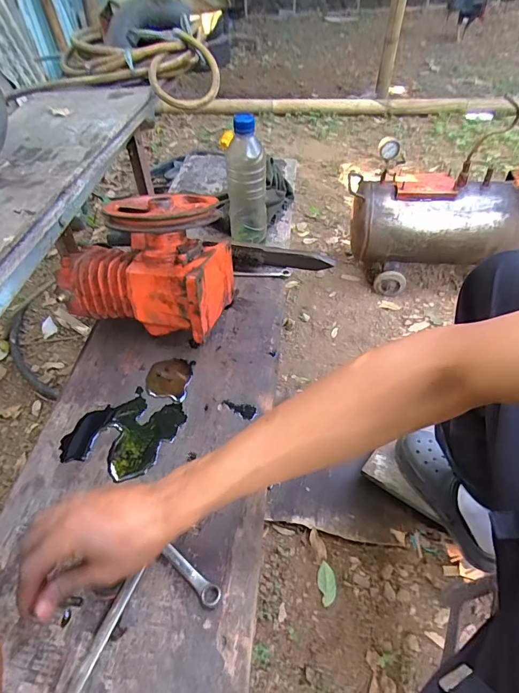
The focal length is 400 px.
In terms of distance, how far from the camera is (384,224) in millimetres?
1150

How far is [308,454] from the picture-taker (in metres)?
0.314

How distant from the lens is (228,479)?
315mm

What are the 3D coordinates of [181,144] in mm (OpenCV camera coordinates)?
(-400, -1037, 2047)

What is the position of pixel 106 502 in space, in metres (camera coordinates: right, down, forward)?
(-0.123, 0.125, 0.319)

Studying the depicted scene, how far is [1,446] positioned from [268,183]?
888 mm

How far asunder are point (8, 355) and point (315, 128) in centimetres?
187.7

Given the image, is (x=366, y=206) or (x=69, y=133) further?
(x=366, y=206)

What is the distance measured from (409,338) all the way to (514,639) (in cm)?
29.0

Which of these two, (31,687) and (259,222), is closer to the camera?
(31,687)

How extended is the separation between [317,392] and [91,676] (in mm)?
311

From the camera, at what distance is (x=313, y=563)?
2.580 feet

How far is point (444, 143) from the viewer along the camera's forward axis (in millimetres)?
1949

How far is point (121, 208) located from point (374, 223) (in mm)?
828

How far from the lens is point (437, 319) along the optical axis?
123.4 cm

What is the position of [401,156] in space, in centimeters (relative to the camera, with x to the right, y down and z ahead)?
(70.4, -94.6, 198.4)

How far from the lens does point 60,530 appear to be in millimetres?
305

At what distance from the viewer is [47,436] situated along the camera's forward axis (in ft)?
1.621

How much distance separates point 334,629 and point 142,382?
22.19 inches

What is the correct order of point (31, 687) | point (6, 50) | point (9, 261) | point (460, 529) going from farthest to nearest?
point (6, 50)
point (460, 529)
point (9, 261)
point (31, 687)

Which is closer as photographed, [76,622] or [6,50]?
[76,622]

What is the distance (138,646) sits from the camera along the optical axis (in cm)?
35.5

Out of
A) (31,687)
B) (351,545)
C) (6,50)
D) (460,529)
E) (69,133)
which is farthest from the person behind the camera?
(6,50)
